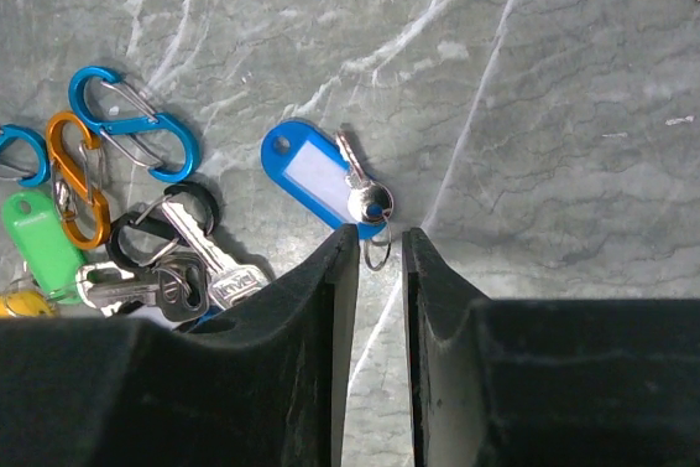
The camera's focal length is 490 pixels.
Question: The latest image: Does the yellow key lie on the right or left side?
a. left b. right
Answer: a. left

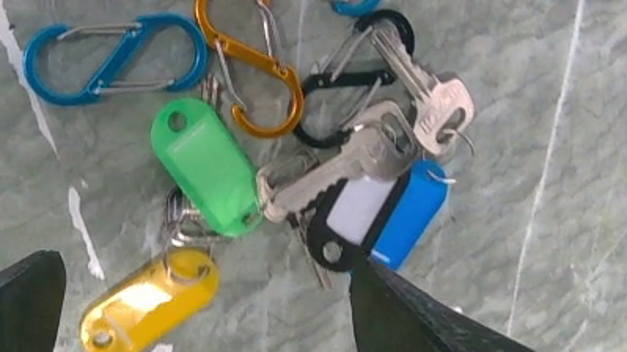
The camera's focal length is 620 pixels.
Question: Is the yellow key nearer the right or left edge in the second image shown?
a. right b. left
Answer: b. left

